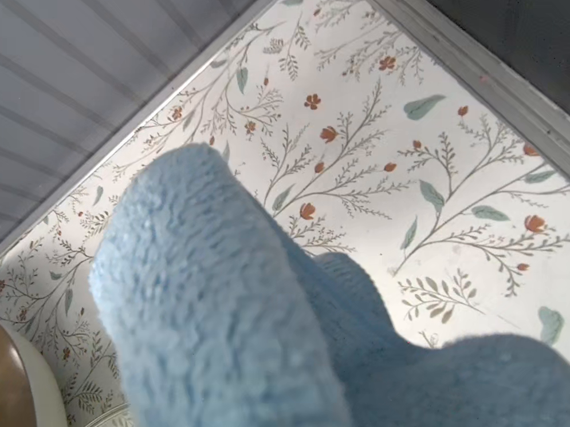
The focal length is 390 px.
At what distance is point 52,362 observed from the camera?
448mm

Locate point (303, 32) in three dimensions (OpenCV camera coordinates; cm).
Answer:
(1.8, -18.6, 42.7)

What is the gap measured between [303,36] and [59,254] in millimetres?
410

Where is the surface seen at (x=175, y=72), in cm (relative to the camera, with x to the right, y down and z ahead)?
(-15.1, -18.1, 49.9)

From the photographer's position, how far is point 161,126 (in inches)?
18.57

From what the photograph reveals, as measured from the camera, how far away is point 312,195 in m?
0.38

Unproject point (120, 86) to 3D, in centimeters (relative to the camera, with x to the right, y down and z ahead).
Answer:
(-21.7, -15.7, 46.9)

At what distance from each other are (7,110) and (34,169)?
0.11 metres

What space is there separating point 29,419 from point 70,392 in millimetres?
68

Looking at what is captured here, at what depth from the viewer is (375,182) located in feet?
1.20

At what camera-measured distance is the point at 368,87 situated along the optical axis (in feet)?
1.27

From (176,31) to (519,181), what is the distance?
37.9 cm

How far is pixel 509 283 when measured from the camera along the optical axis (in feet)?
1.04

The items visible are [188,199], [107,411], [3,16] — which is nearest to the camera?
[188,199]

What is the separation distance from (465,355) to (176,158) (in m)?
0.07

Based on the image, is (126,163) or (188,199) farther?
(126,163)

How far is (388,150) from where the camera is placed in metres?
0.37

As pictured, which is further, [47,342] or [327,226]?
[47,342]

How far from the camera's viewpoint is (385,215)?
35.5 cm

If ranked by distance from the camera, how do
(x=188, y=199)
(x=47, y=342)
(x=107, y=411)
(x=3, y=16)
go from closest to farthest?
(x=188, y=199)
(x=3, y=16)
(x=107, y=411)
(x=47, y=342)

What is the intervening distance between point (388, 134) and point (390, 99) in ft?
0.11

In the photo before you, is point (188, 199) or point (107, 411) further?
point (107, 411)

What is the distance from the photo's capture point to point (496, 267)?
0.32 m
